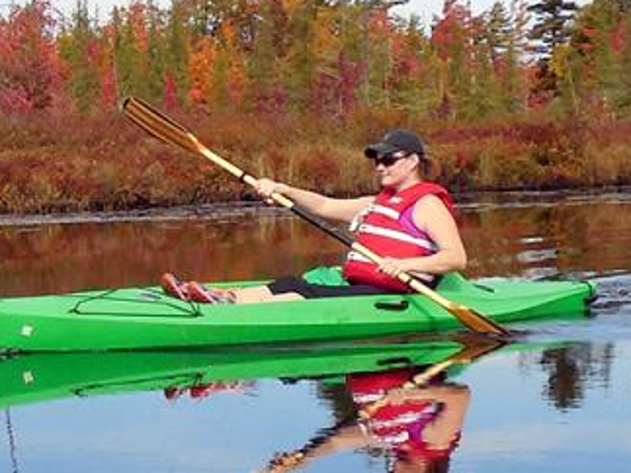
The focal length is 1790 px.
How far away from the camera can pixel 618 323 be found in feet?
41.0

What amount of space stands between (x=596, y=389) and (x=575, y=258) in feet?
25.4

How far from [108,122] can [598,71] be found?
2619cm

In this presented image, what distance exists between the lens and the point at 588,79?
57307 mm

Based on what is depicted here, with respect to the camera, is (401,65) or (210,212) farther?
(401,65)

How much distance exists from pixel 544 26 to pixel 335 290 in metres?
56.9

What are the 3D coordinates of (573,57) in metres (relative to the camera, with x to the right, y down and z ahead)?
(8.62, -5.98, 60.29)

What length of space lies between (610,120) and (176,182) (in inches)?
492

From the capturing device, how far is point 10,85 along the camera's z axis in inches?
2063

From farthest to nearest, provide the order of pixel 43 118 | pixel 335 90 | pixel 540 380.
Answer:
pixel 335 90 → pixel 43 118 → pixel 540 380

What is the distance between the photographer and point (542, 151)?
104 ft

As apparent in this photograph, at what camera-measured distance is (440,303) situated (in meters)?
11.5

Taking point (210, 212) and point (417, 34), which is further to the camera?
point (417, 34)

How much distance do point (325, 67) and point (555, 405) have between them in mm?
45393

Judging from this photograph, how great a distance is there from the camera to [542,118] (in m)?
37.2

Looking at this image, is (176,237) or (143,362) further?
(176,237)

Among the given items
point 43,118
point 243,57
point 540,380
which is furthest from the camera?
point 243,57

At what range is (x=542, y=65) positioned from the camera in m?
66.2

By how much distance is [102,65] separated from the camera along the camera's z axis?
199 ft

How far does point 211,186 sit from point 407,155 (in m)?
16.9

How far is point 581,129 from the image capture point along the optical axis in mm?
32841

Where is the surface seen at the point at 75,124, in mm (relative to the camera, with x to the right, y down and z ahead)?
(-4321, -2016, 32080)

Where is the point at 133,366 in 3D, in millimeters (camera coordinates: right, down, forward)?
(-1118, 799, 11053)
